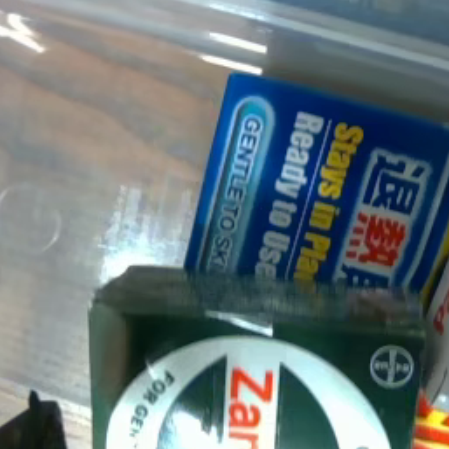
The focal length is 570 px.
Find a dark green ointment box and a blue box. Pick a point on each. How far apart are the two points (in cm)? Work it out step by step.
Dark green ointment box: at (257, 428), depth ≈ 10.2 cm
Blue box: at (317, 193), depth ≈ 11.7 cm
Offset in the image plane ≈ 4.6 cm
Depth offset = 11.7 - 10.2 = 1.5 cm
Straight-line distance = √(offset in the image plane² + depth offset²) = √(4.6² + 1.5²) = 4.8 cm
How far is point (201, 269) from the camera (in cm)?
12.3
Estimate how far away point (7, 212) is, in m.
0.17
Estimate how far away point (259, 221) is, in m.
0.12
